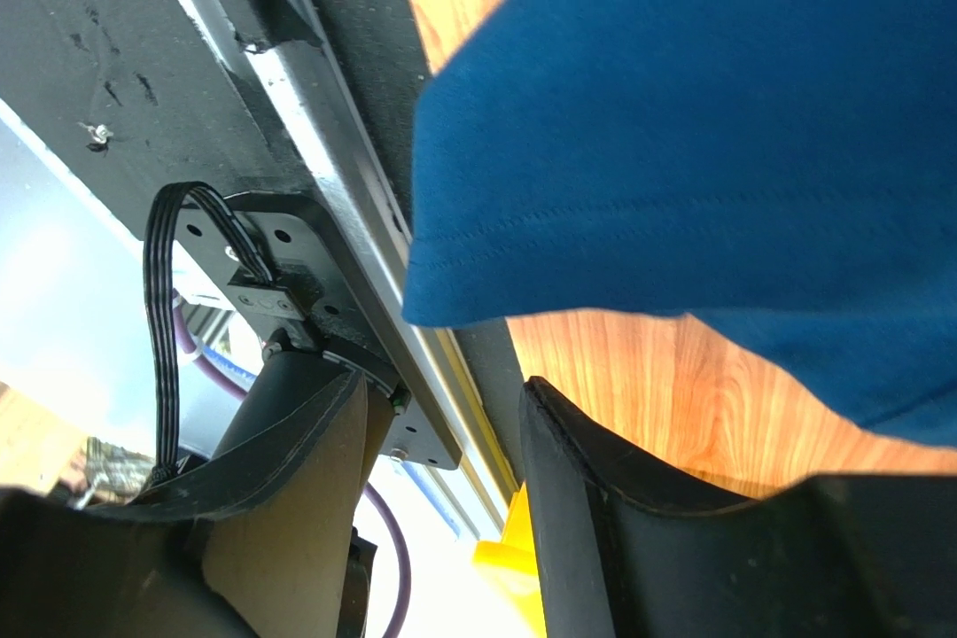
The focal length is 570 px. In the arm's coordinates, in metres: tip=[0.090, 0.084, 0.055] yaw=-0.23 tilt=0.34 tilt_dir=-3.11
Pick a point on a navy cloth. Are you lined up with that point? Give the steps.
Navy cloth: pixel (730, 160)
Going straight down, the gripper lands at: (489, 252)
Offset right in the image ~ 0.051 m
Offset up in the image ~ 0.053 m
Image right, in the arm's axes = (cos(yaw), sin(yaw)) = (cos(-0.23), sin(-0.23)) = (0.974, -0.228)
Image up, in the arm's axes = (-sin(yaw), cos(yaw)) = (0.228, 0.974)
Move = offset right * image right + offset up * image up = 0.051 * (0.974, -0.228) + 0.053 * (0.228, 0.974) = (0.062, 0.040) m
Goal = tip + move = (0.090, 0.084) + (0.062, 0.040) = (0.152, 0.124) m
Length of the move = sqrt(0.062**2 + 0.040**2) = 0.074 m
Lined up (within 0.02 m)? 0.074 >= 0.02, so no
